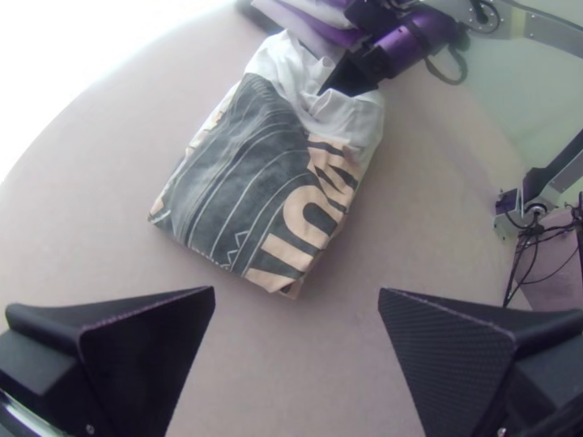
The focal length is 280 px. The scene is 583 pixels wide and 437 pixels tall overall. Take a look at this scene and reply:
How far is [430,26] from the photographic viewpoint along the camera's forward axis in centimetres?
22.7

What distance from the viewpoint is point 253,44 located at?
37.3 centimetres

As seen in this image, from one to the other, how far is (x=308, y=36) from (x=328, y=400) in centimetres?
49.8

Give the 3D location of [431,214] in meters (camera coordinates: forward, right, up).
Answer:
(0.390, 0.215, 0.008)

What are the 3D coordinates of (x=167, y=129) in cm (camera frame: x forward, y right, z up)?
(30.1, -15.0, 10.7)

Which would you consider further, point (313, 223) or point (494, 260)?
point (494, 260)

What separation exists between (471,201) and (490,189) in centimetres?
9.0

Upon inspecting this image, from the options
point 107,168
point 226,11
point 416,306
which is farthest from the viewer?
point 226,11

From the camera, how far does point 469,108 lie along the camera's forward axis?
0.517m

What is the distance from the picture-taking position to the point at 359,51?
0.850ft

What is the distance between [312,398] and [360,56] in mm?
385

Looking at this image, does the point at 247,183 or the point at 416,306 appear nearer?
the point at 416,306

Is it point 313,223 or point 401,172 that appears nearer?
point 313,223

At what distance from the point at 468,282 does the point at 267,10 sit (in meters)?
0.543

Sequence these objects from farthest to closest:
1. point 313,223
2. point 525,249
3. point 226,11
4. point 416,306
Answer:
1. point 525,249
2. point 226,11
3. point 313,223
4. point 416,306

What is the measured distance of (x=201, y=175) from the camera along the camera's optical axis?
24.4 cm

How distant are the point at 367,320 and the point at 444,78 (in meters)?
0.552

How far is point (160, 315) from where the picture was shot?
70 millimetres

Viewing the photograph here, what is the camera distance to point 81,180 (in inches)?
10.05

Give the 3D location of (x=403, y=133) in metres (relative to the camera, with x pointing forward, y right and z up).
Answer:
(0.413, 0.181, 0.138)

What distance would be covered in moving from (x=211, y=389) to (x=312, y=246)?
187mm

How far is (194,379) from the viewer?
24.3 centimetres

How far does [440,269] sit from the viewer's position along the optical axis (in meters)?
0.370
